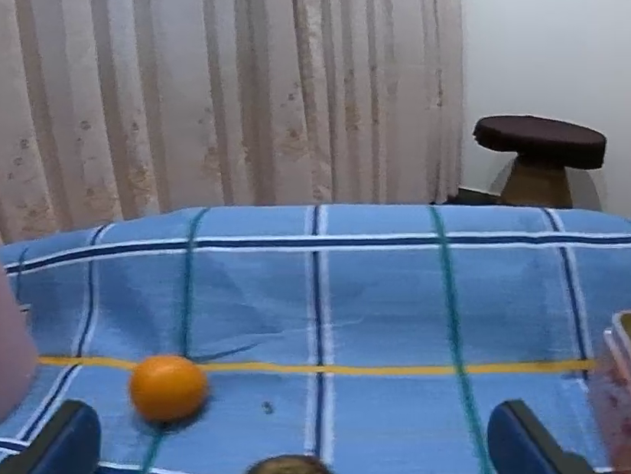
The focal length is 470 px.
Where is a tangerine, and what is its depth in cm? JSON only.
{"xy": [168, 387], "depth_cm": 22.0}
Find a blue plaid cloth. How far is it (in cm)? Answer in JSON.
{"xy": [382, 299], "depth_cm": 26.4}
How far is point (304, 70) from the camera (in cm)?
129.7
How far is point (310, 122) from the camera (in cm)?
136.3
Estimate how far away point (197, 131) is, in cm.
108.3
